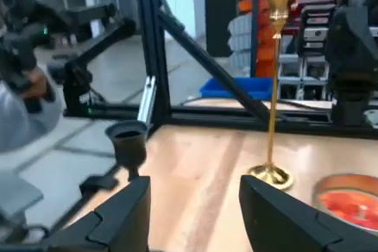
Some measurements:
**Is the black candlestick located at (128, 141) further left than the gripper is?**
yes

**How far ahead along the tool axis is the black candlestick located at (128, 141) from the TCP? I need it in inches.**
3.5 in

